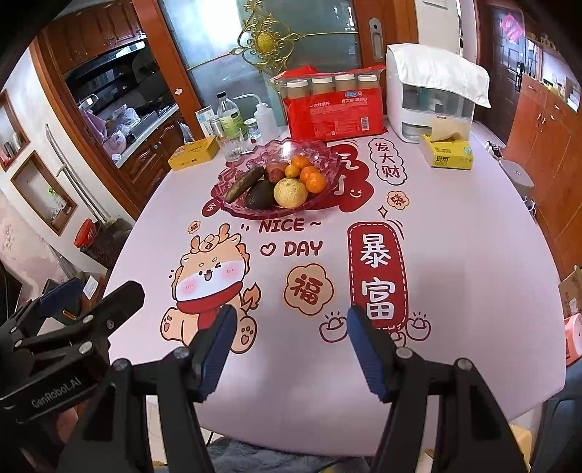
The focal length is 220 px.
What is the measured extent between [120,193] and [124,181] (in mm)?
79

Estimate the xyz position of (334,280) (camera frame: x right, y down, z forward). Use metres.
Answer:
(0.070, 0.049, 0.360)

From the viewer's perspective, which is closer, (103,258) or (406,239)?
(406,239)

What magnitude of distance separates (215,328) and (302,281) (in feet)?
0.914

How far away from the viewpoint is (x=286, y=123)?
29.29 inches

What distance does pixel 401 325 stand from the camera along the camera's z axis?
294 millimetres

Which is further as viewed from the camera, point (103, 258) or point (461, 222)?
point (103, 258)

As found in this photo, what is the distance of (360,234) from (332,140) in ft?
1.168

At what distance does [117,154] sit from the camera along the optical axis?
101.7cm

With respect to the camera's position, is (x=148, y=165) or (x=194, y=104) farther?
(x=148, y=165)

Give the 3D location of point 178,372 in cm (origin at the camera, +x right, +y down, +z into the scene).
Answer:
(-4.3, 4.7, 6.8)

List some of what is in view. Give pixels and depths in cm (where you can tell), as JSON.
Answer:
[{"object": "pink glass fruit bowl", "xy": [233, 175]}, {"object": "pale yellow round fruit", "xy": [290, 193], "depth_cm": 40.8}, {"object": "dark avocado", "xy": [260, 194], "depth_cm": 43.7}]

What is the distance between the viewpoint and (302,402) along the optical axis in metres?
0.264

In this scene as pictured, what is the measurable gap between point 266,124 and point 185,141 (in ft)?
4.947

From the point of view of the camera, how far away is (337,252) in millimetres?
388

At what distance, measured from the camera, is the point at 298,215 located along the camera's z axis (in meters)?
0.454

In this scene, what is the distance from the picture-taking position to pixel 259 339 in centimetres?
32.8

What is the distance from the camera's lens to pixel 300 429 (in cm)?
24.0
